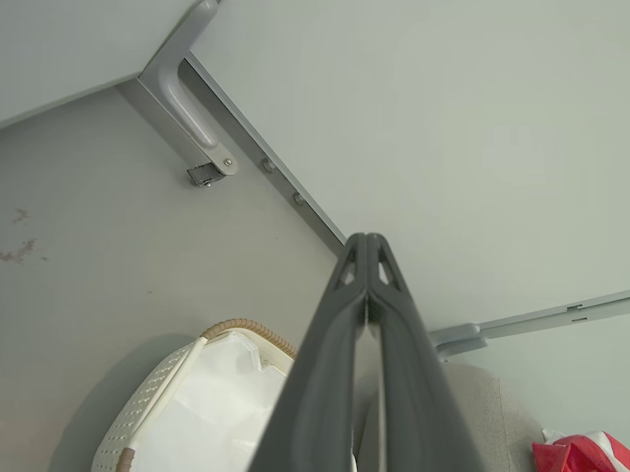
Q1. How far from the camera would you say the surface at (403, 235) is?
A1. Roughly 735mm.

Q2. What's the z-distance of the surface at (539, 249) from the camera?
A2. Roughly 645mm.

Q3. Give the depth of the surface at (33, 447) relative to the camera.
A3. Roughly 366mm.

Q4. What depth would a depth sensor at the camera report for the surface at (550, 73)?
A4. Roughly 437mm.

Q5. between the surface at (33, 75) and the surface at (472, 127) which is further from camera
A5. The surface at (472, 127).

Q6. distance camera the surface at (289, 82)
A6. Roughly 592mm.

